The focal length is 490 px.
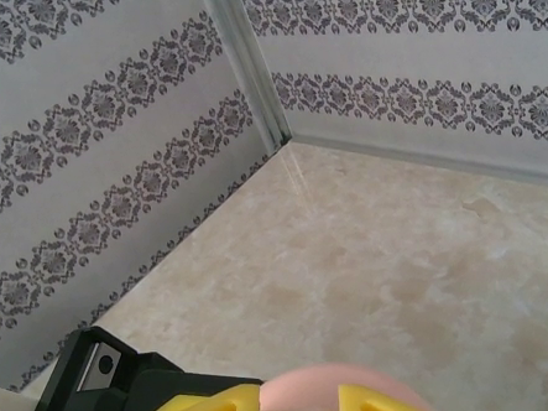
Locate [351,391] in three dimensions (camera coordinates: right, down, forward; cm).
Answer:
(1.4, 3.3, 8.5)

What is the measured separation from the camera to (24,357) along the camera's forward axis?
0.669m

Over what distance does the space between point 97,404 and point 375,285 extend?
43.0cm

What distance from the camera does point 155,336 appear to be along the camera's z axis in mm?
594

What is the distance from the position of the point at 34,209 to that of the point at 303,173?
37.5cm

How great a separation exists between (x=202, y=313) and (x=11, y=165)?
0.974 feet

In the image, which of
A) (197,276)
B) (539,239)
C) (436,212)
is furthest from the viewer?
(197,276)

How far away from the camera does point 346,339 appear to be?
0.489 meters

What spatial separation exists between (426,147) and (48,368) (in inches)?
23.15

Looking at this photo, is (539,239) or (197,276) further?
(197,276)

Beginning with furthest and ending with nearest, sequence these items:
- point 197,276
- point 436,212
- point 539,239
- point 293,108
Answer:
1. point 293,108
2. point 197,276
3. point 436,212
4. point 539,239

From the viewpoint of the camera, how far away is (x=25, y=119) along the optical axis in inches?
24.18

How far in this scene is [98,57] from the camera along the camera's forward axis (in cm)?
66.0

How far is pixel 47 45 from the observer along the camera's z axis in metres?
0.614

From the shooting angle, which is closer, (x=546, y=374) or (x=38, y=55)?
(x=546, y=374)

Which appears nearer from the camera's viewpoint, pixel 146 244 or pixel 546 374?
pixel 546 374

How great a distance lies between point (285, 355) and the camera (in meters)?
0.502

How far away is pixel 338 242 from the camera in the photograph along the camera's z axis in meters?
0.606

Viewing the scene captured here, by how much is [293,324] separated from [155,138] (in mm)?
372

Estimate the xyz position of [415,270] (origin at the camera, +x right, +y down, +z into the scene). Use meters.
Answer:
(0.155, 0.072, 0.526)

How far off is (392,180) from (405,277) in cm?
17.9

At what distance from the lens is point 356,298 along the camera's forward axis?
52.5cm

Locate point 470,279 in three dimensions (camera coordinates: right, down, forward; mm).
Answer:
(204, 76, 491)
